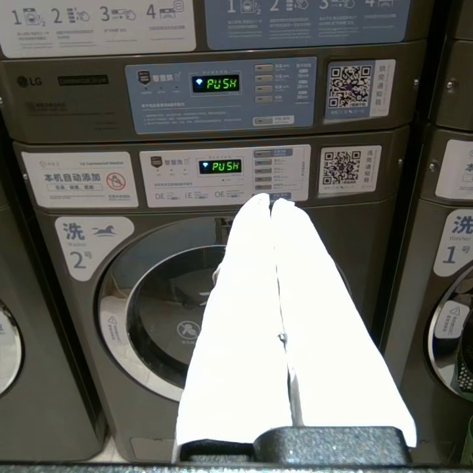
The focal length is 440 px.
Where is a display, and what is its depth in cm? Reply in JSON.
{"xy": [205, 83], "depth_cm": 64.9}
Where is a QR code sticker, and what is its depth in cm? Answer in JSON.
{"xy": [349, 90], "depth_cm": 66.5}
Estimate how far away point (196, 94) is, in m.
0.658
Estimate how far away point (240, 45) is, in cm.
62.0
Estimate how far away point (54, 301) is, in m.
0.982
